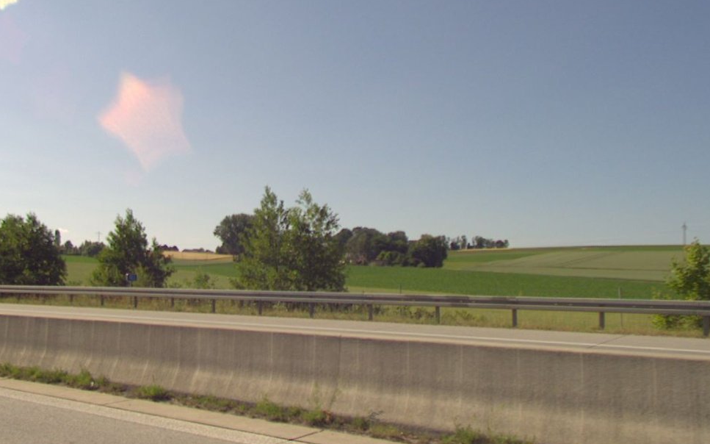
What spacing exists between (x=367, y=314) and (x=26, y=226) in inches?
949

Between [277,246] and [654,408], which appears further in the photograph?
[277,246]

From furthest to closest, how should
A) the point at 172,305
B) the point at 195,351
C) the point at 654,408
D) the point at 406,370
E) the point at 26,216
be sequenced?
the point at 26,216, the point at 172,305, the point at 195,351, the point at 406,370, the point at 654,408

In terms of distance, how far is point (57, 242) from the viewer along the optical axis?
38.3 metres

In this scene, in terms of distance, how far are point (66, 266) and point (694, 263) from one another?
98.5 ft

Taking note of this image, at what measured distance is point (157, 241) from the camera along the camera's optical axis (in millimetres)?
34863

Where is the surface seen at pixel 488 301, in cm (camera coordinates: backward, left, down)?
(-1952, -329, 197)

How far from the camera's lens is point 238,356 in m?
7.64

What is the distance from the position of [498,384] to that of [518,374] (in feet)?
0.63

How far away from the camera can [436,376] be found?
21.4ft

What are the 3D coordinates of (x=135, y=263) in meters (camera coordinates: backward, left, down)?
(-33.68, 10.40, 1.88)

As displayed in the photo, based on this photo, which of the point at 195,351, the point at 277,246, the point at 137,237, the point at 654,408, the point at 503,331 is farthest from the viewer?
the point at 137,237

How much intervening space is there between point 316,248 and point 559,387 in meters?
22.2

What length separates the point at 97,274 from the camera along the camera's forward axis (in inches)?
1341

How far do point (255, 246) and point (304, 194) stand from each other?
9.36ft

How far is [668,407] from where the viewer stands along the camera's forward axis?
5.69 meters

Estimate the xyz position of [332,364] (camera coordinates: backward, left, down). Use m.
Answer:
(-7.07, 0.22, 1.32)

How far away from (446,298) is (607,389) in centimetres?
1420

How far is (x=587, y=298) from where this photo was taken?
18.3 meters

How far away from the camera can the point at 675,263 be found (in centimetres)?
2399

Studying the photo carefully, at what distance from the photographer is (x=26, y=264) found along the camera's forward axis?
3740 centimetres

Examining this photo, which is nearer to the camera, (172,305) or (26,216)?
(172,305)

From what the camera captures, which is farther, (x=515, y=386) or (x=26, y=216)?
(x=26, y=216)
